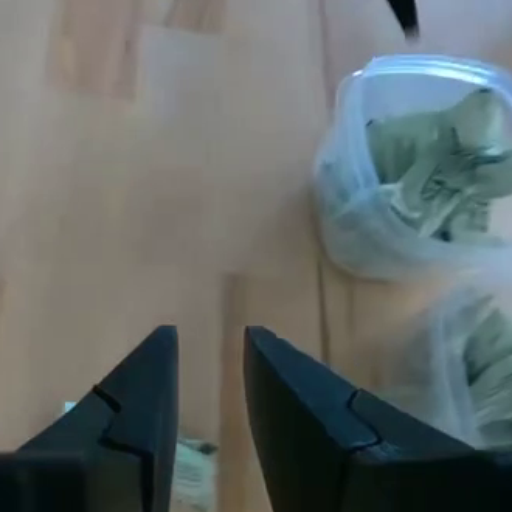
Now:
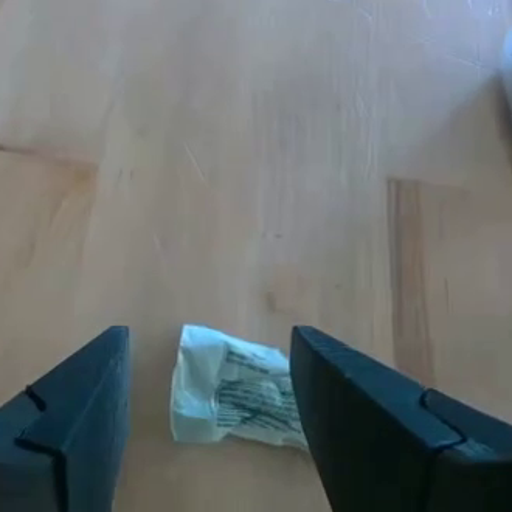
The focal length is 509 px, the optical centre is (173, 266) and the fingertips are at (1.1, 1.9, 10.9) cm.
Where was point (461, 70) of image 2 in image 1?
[284, 181]
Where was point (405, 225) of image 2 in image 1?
[234, 312]
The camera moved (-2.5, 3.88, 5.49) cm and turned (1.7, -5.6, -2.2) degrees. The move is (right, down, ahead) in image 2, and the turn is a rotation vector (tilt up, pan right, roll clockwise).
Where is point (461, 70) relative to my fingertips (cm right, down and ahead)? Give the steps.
In image 1: (284, 181)
Lens distortion: small
Corrected for the turn = (284, 181) rotated by (-1.7, 5.6, 2.2) degrees = (340, 200)
Parallax in y = 200 - 70 = 130 px
Pixels from centre = 200 - 266 = -66 px
Depth = (focal length * move down - pixels from centre * move ahead) / parallax = (509 * 3.88 - (-66) * 5.49) / 130 = (1974.92 - (-362.34)) / 130 = 2337.26 / 130 = 18.0 cm
Right of the camera: about 10.4 cm
Down from the camera: about -7.0 cm
Offset = (right, down, depth) - fingertips = (10.4, -7.0, 18.0) - (1.1, 1.9, 10.9) = (9.3, -8.9, 7.1) cm
Between the fingers? no
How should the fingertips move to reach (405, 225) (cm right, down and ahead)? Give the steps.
In image 1: (234, 312)
Lens distortion: small
Corrected for the turn = (234, 312) rotated by (-1.7, 5.6, 2.2) degrees = (283, 331)
Parallax in x = 283 - 405 = -122 px
Pixels from centre = 283 - 173 = 110 px
Depth = (focal length * move right - pixels from centre * move ahead) / parallax = (509 * (-2.5) - 110 * 5.49) / (-122) = (-1272.5 - 603.9) / (-122) = -1876.4 / (-122) = 15.4 cm
Right of the camera = (x - centre x) * depth / focal length = (405 - 173) * 15.4 / 509 = 7.0 cm
Down from the camera = (y - centre y) * depth / focal length = (225 - 266) * 15.4 / 509 = -1.2 cm
Offset = (right, down, depth) - fingertips = (7.0, -1.2, 15.4) - (1.1, 1.9, 10.9) = (5.9, -3.1, 4.5) cm
Between the fingers? no
